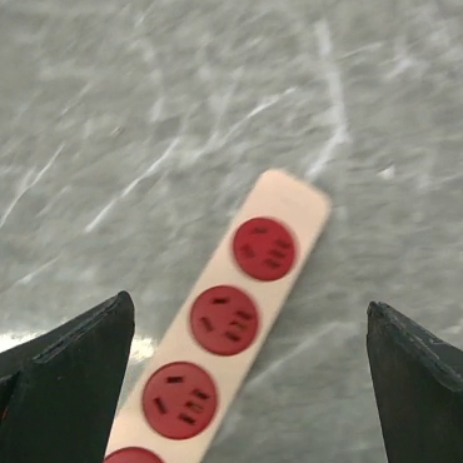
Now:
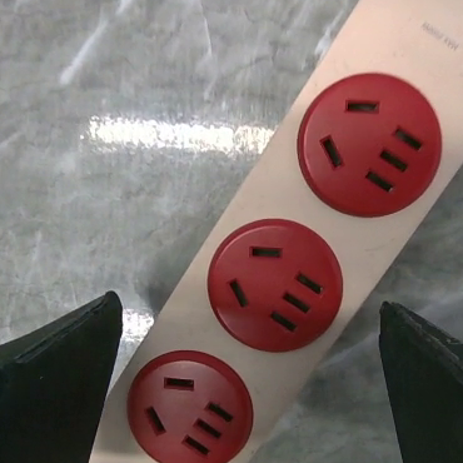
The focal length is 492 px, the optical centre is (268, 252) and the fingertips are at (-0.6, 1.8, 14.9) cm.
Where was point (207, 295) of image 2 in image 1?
[189, 327]
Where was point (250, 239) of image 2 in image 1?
[211, 295]
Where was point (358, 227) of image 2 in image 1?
[265, 285]
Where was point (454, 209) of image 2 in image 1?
[309, 288]
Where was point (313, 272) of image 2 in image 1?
[245, 309]
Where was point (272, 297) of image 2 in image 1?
[224, 324]
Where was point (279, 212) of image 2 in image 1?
[224, 281]
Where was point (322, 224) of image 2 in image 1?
[247, 285]
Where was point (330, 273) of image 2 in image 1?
[253, 309]
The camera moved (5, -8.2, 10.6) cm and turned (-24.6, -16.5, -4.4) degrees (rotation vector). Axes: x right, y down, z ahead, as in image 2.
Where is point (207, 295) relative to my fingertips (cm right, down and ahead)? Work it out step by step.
Same point in image 1: (189, 327)
Lens distortion: small
Corrected for the turn = (189, 327) rotated by (24.6, 16.5, 4.4) degrees = (336, 109)
Disparity in y = 109 − 295 = -186 px
Pixels from centre = 109 − 252 = -143 px
Depth = (focal length × move down − pixels from centre × move ahead) ÷ disparity = (492 × (-8.2) − (-143) × 10.6) ÷ (-186) = (-4034.4 − (-1515.8)) ÷ (-186) = -2518.6 ÷ (-186) = 13.5 cm
Right of the camera = (x − centre x) × depth ÷ focal length = (207 − 268) × 13.5 ÷ 492 = -1.7 cm
Down from the camera = (y − centre y) × depth ÷ focal length = (295 − 252) × 13.5 ÷ 492 = 1.2 cm
From the fingertips = (right, down, depth) − fingertips = (-1.7, 1.2, 13.5) − (-0.6, 1.8, 14.9) = (-1.1, -0.6, -1.4) cm
Between the fingers? maybe
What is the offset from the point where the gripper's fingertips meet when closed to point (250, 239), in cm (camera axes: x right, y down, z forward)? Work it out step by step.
Same point in image 1: (211, 295)
Lens distortion: small
Corrected for the turn = (211, 295) rotated by (24.6, 16.5, 4.4) degrees = (362, 76)
Disparity in y = 76 − 239 = -163 px
Pixels from centre = 76 − 252 = -176 px
Depth = (focal length × move down − pixels from centre × move ahead) ÷ disparity = (492 × (-8.2) − (-176) × 10.6) ÷ (-163) = (-4034.4 − (-1865.6)) ÷ (-163) = -2168.8 ÷ (-163) = 13.3 cm
Right of the camera = (x − centre x) × depth ÷ focal length = (250 − 268) × 13.3 ÷ 492 = -0.5 cm
Down from the camera = (y − centre y) × depth ÷ focal length = (239 − 252) × 13.3 ÷ 492 = -0.4 cm
From the fingertips = (right, down, depth) − fingertips = (-0.5, -0.4, 13.3) − (-0.6, 1.8, 14.9) = (0.1, -2.2, -1.6) cm
Between the fingers? no
